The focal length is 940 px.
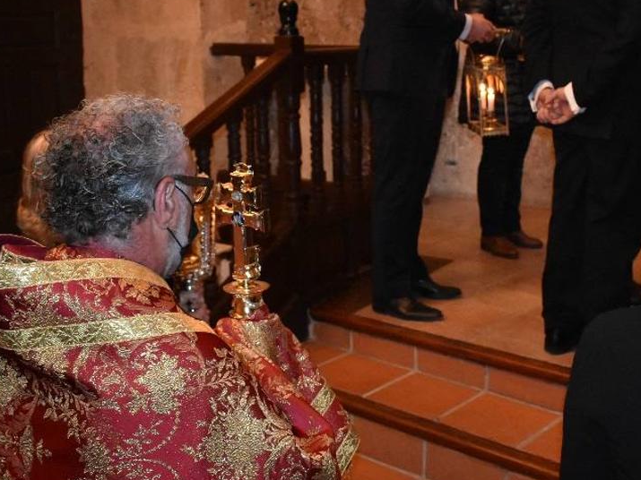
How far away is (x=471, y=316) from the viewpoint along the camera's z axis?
3775 millimetres

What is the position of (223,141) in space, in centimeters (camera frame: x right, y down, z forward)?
(-53, -55, 525)

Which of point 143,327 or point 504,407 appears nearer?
point 143,327

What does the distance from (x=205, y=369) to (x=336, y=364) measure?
7.59 ft

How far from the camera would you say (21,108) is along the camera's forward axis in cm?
496

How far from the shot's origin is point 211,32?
4.88 metres

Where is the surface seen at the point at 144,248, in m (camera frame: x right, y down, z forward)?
(-0.30, 0.01, 1.63)

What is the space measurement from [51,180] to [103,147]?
101 mm

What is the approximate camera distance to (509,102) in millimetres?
4154

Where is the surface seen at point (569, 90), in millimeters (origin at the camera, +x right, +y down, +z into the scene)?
(804, -481, 2965)

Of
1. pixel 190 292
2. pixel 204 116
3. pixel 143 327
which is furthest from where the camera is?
pixel 204 116

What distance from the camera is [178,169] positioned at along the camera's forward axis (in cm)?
165

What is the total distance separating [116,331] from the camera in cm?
147

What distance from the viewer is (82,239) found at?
5.22 feet

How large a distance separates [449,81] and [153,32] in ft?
6.28

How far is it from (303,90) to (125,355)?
2.70 metres

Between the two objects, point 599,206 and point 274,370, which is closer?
point 274,370

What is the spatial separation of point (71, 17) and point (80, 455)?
409 centimetres

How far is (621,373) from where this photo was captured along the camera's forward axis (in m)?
1.31

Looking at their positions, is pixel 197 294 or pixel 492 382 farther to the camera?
pixel 492 382

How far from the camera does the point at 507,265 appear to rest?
14.5 ft

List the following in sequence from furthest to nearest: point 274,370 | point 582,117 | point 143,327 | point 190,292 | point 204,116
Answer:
point 204,116 > point 582,117 > point 190,292 > point 274,370 > point 143,327

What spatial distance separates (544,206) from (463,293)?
1.89 m
